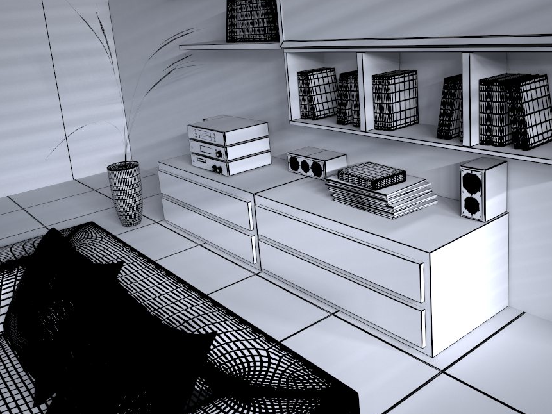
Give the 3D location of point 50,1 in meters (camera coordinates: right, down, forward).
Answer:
(-2.01, -1.82, 4.86)

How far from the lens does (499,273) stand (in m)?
2.51

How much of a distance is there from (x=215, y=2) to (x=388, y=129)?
186 centimetres

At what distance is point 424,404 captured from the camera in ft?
6.79

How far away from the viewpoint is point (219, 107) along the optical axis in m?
4.11

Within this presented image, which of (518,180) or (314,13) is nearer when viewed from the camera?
(518,180)

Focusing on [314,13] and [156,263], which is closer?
[156,263]

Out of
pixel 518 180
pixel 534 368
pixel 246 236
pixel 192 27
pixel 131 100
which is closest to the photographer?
pixel 534 368

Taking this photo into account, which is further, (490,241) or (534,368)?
(490,241)

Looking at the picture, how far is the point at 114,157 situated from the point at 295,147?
2674 mm

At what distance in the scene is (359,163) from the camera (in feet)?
10.2

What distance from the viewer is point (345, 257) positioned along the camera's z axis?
2.53 meters

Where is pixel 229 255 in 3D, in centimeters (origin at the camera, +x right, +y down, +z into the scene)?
(-28, 28, 341)

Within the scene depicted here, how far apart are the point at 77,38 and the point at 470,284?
4.21 metres

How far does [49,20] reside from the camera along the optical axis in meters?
4.90

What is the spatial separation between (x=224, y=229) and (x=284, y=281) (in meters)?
0.54

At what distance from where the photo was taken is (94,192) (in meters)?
4.90

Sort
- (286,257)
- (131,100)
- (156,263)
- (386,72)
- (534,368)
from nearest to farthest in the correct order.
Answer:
(156,263), (534,368), (386,72), (286,257), (131,100)

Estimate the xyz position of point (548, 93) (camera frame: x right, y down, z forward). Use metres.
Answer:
(1.05, -0.44, 2.14)

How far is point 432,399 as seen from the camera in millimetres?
2092

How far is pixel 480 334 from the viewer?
243cm

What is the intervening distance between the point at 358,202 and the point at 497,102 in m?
0.80

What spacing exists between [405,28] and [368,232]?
0.86 meters
